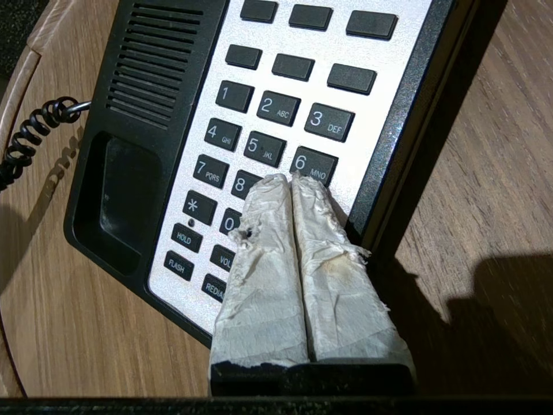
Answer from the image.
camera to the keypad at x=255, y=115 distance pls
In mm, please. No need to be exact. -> 136mm
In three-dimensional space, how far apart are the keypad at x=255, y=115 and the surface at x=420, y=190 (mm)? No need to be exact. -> 70mm
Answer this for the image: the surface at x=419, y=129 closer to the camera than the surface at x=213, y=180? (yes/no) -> yes
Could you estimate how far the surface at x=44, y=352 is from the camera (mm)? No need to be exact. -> 229mm
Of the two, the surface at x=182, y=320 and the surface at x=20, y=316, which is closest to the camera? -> the surface at x=182, y=320
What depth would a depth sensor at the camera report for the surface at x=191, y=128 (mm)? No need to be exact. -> 150mm
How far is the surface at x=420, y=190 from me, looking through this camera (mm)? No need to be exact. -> 147mm
